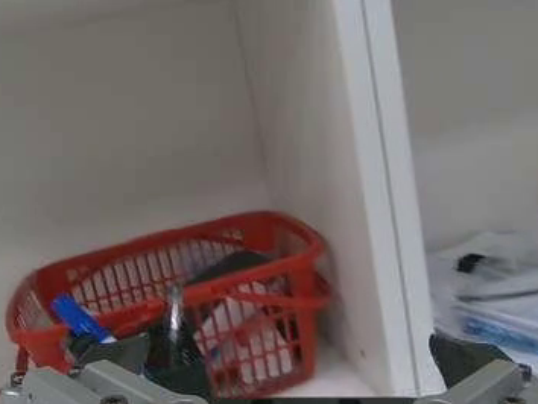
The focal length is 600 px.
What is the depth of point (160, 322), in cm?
40.1
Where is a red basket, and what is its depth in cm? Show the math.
Position in the image: (254, 315)
Endpoints: (9, 304), (325, 304)
Size in pixels = 325 - 9 = 316 px
Physical size ≈ 25.3 cm
Depth = focal length × physical size / size in pixels = 600 × 25.3 / 316 = 48.0 cm
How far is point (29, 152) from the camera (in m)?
0.55
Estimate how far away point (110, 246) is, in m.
0.58
